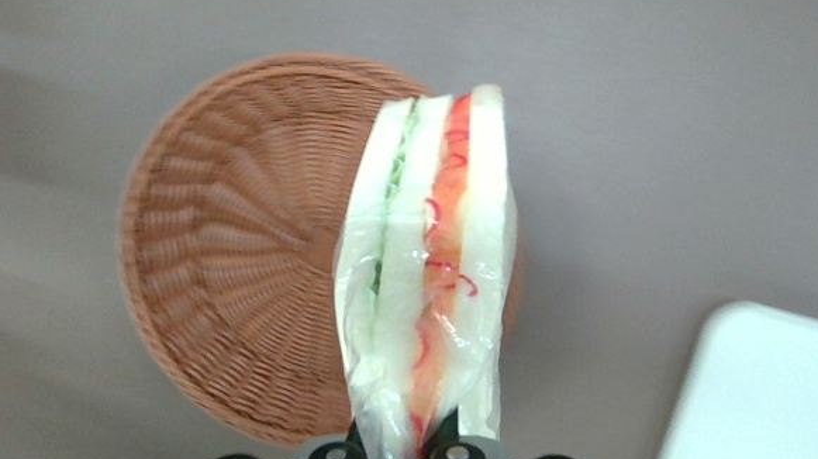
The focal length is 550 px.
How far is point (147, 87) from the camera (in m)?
0.44
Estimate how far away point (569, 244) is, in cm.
44.1
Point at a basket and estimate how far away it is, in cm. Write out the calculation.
Location: (225, 256)
Edge pixels: (211, 412), (298, 54)
Size in pixels = sqrt((298 - 211)^2 + (412 - 54)^2) = 368 px
Physical size ≈ 27.3 cm
Depth = focal length * physical size / size in pixels = 550 * 27.3 / 368 = 40.8 cm
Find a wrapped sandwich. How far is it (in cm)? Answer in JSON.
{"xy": [430, 271], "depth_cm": 14.2}
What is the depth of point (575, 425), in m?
0.46
